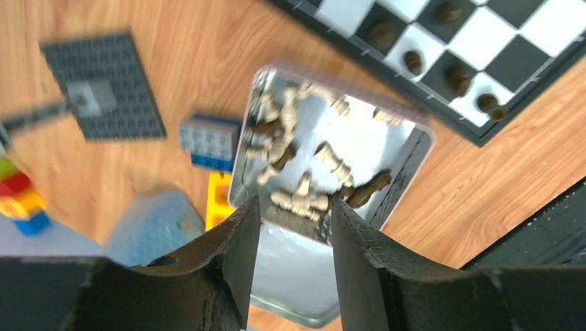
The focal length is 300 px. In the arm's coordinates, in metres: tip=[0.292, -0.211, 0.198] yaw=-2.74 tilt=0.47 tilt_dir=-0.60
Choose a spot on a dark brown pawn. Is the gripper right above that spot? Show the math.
Dark brown pawn: at (412, 58)
Going straight down, the gripper lands at: (342, 106)
Gap right in the picture ≈ 0.055 m
Gap up in the picture ≈ 0.050 m
Picture right, in the arm's axes = (cos(yaw), sin(yaw)) = (cos(-2.74), sin(-2.74)) = (-0.920, -0.391)
Picture up, in the arm's axes = (-sin(yaw), cos(yaw)) = (0.391, -0.920)
Move = gap right × picture right + gap up × picture up = 0.055 × (-0.920, -0.391) + 0.050 × (0.391, -0.920) = (-0.031, -0.068) m
Goal = tip + move = (0.292, -0.211) + (-0.031, -0.068) = (0.261, -0.279) m
Length of the move = √((-0.031)² + (-0.068)²) = 0.075 m
Lined up (within 0.02 m)? 0.075 ≥ 0.02, so no
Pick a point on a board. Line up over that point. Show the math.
Board: at (511, 41)
Going straight down, the gripper lands at: (342, 106)
Gap right in the picture ≈ 0.128 m
Gap up in the picture ≈ 0.066 m
Picture right, in the arm's axes = (cos(yaw), sin(yaw)) = (cos(-2.74), sin(-2.74)) = (-0.920, -0.391)
Picture up, in the arm's axes = (-sin(yaw), cos(yaw)) = (0.391, -0.920)
Move = gap right × picture right + gap up × picture up = 0.128 × (-0.920, -0.391) + 0.066 × (0.391, -0.920) = (-0.092, -0.111) m
Goal = tip + move = (0.292, -0.211) + (-0.092, -0.111) = (0.200, -0.322) m
Length of the move = √((-0.092)² + (-0.111)²) = 0.144 m
Lined up before the move (within 0.02 m)? 0.144 ≥ 0.02, so no
